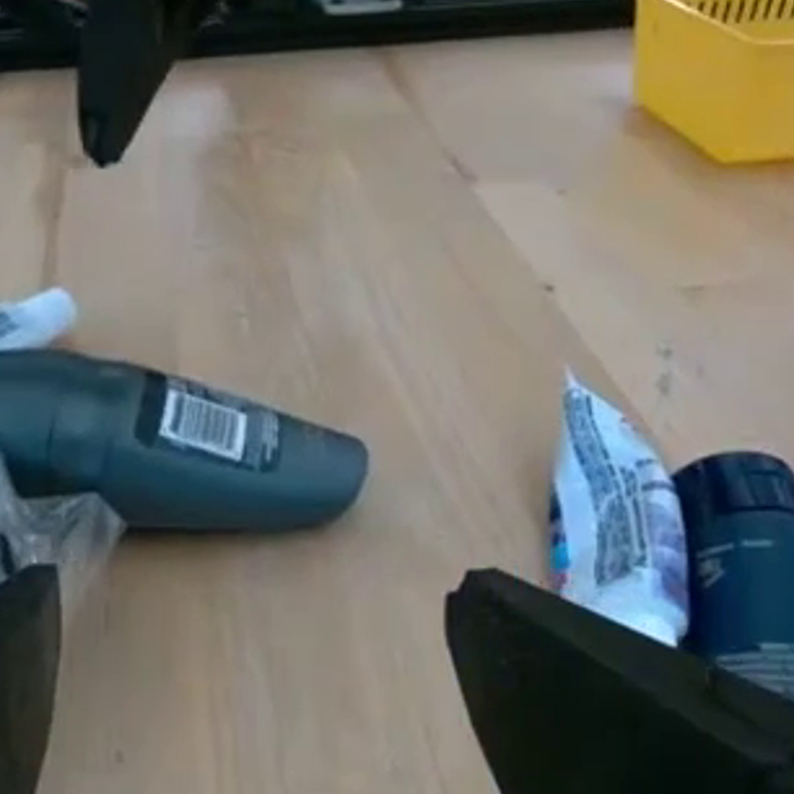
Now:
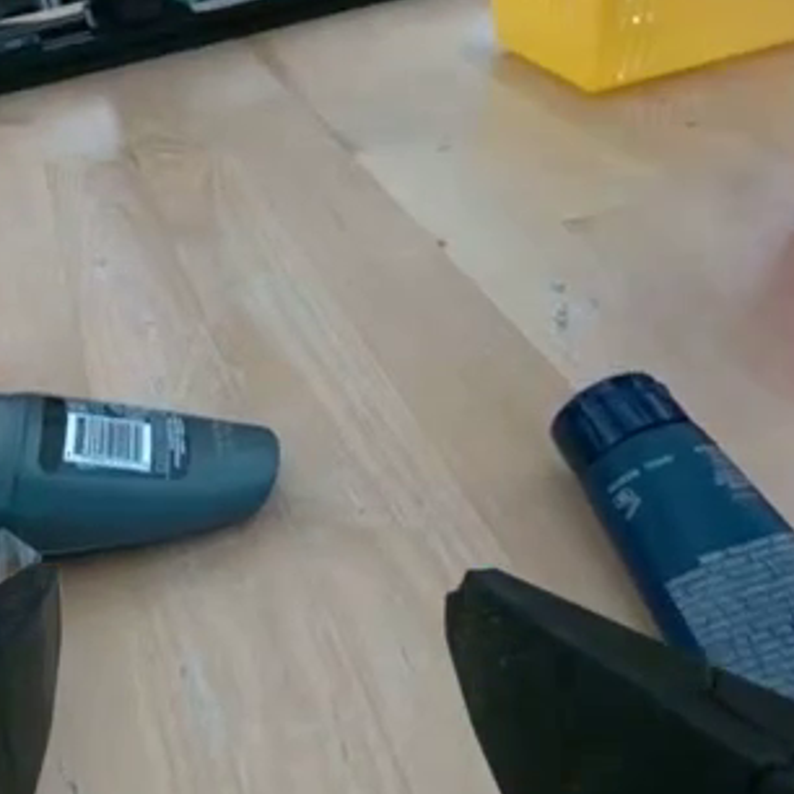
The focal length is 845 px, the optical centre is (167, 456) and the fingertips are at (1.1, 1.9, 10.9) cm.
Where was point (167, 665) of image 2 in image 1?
[227, 657]
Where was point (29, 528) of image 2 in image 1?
[118, 495]
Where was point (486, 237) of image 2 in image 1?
[595, 289]
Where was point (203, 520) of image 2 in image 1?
[285, 518]
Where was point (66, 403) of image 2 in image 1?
[166, 380]
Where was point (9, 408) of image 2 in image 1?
[112, 376]
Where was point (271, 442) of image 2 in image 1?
[360, 453]
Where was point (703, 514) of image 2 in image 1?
[784, 605]
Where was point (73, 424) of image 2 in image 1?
[172, 401]
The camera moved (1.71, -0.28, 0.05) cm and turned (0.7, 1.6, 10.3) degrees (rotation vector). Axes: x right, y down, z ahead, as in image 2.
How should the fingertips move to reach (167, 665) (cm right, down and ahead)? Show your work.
Match in image 1: (227, 657)
Lens distortion: small
Corrected for the turn = (227, 657) rotated by (-0.7, -1.6, -10.3) degrees = (239, 656)
Disparity in x = 239 − 167 = 72 px
Pixels from centre = 239 − 167 = 72 px
Depth = (focal length × move right − pixels from centre × move ahead) ÷ disparity = (845 × 1.71 − 72 × 0.05) ÷ 72 = (1444.95 − 3.6) ÷ 72 = 1441.35 ÷ 72 = 20.0 cm
Right of the camera = (x − centre x) × depth ÷ focal length = (167 − 167) × 20.0 ÷ 845 = 0.0 cm
Down from the camera = (y − centre y) × depth ÷ focal length = (665 − 456) × 20.0 ÷ 845 = 4.9 cm
From the fingertips = (right, down, depth) − fingertips = (0.0, 4.9, 20.0) − (1.1, 1.9, 10.9) = (-1.1, 3.0, 9.1) cm
Between the fingers? no
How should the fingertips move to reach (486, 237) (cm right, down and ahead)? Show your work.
Match in image 1: (595, 289)
Lens distortion: small
Corrected for the turn = (595, 289) rotated by (-0.7, -1.6, -10.3) degrees = (530, 231)
Disparity in x = 530 − 486 = 44 px
Pixels from centre = 530 − 167 = 363 px
Depth = (focal length × move right − pixels from centre × move ahead) ÷ disparity = (845 × 1.71 − 363 × 0.05) ÷ 44 = (1444.95 − 18.15) ÷ 44 = 1426.8 ÷ 44 = 32.4 cm
Right of the camera = (x − centre x) × depth ÷ focal length = (486 − 167) × 32.4 ÷ 845 = 12.2 cm
Down from the camera = (y − centre y) × depth ÷ focal length = (237 − 456) × 32.4 ÷ 845 = -8.4 cm
From the fingertips = (right, down, depth) − fingertips = (12.2, -8.4, 32.4) − (1.1, 1.9, 10.9) = (11.1, -10.3, 21.5) cm
Between the fingers? no
